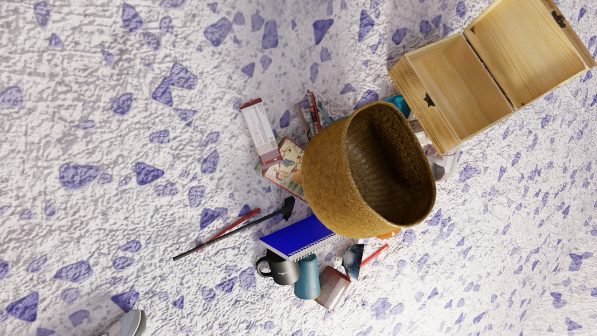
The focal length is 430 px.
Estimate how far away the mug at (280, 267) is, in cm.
115.9
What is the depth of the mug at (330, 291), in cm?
131.5
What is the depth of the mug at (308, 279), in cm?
123.5
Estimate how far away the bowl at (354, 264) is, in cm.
132.1
